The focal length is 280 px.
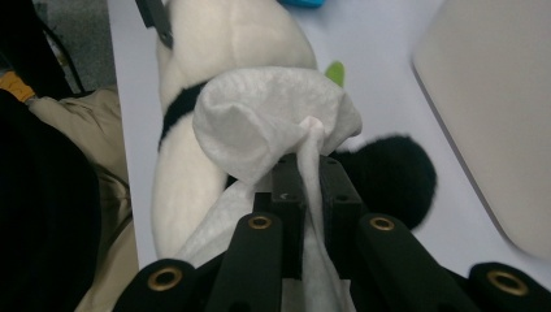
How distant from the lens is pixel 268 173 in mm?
100

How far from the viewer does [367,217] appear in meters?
0.071

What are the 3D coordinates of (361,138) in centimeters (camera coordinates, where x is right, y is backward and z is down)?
(8.7, -28.4, -1.8)

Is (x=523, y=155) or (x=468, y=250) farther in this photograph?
(x=468, y=250)

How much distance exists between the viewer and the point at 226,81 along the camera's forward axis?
0.103 metres

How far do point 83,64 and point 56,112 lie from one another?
94.1 cm

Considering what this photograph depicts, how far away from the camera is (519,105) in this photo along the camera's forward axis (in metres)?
0.208

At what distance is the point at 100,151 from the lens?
0.362 m

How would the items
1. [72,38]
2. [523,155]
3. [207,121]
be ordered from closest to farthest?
[207,121]
[523,155]
[72,38]

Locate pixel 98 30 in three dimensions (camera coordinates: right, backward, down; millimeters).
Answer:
(-750, -1185, -531)

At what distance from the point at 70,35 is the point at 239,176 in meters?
1.445

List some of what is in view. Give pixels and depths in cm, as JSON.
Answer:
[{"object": "white wipe", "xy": [272, 117], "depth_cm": 10.1}]

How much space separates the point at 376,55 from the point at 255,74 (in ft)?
0.886

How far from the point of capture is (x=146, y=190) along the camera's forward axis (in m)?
0.247

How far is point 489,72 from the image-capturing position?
0.225 meters

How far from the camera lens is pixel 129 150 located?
0.260 m

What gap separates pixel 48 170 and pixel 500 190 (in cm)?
43.8

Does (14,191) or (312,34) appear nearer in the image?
(14,191)
